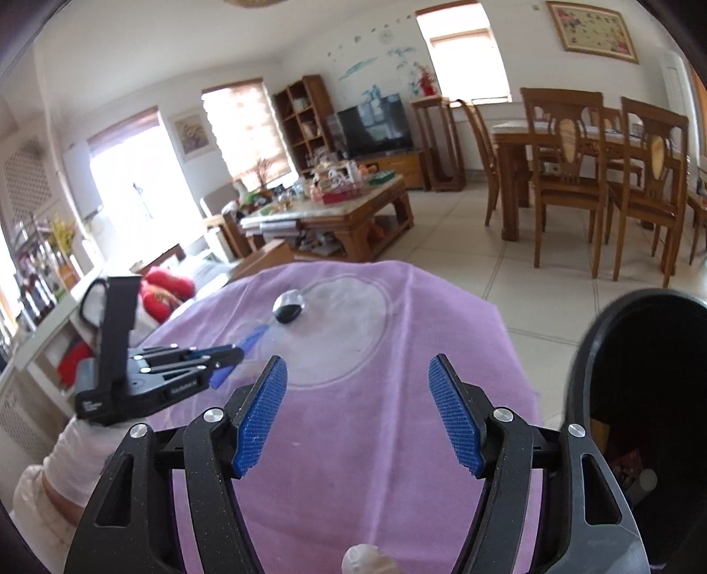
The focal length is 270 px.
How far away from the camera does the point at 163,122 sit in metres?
2.394

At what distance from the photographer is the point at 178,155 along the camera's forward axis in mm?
2717

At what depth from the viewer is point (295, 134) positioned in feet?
12.476

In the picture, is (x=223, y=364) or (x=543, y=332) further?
(x=543, y=332)

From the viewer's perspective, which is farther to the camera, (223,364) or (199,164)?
(199,164)

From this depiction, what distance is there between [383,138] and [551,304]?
2.923m

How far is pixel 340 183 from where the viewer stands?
1.977 m

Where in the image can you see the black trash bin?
[641, 398]

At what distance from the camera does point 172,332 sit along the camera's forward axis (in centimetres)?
38.8

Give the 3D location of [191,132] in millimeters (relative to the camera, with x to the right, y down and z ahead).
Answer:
(-2193, -2223, 2754)

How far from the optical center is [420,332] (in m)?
0.233

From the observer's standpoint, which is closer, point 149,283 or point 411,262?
point 149,283

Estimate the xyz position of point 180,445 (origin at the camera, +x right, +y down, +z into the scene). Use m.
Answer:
(-0.054, 0.047, 0.063)

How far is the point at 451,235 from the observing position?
197.2cm

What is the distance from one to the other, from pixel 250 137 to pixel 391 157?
2.201 m

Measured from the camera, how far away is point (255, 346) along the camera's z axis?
293 mm

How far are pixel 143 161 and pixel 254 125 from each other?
1.794 metres

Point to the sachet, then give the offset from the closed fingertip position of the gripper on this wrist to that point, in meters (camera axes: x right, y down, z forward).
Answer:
(254, 338), offset (-0.116, 0.014, 0.175)

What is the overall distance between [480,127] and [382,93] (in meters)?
2.081
